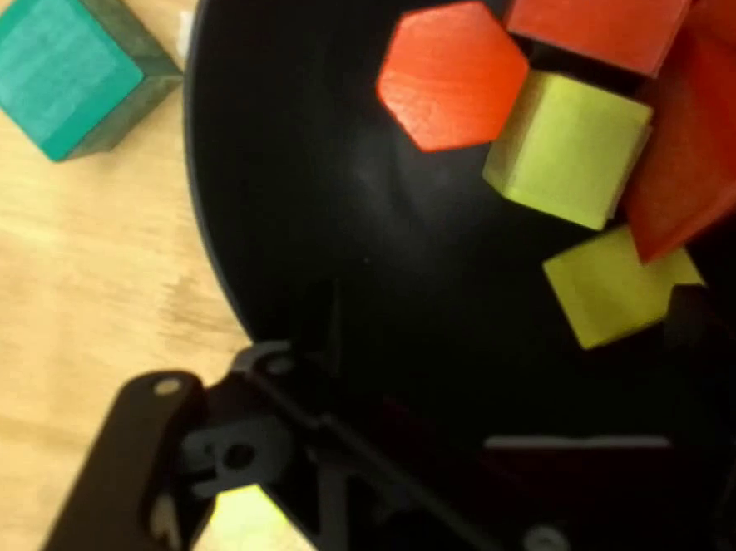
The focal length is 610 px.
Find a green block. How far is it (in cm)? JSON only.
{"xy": [59, 69], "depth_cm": 16.7}
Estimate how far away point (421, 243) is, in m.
0.188
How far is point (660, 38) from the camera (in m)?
0.141
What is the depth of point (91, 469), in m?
0.087
